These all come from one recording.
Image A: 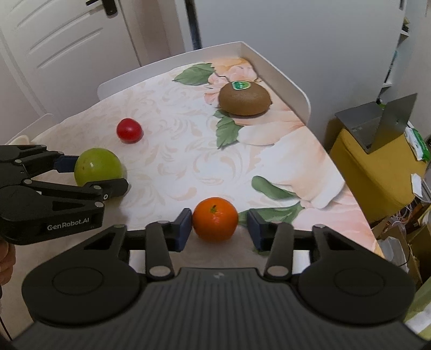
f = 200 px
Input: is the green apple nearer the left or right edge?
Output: left
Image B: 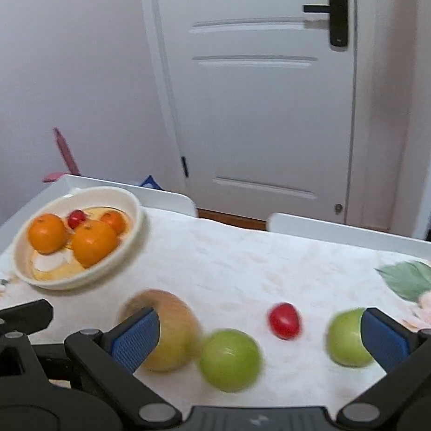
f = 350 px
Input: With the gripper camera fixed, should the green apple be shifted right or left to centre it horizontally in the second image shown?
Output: left
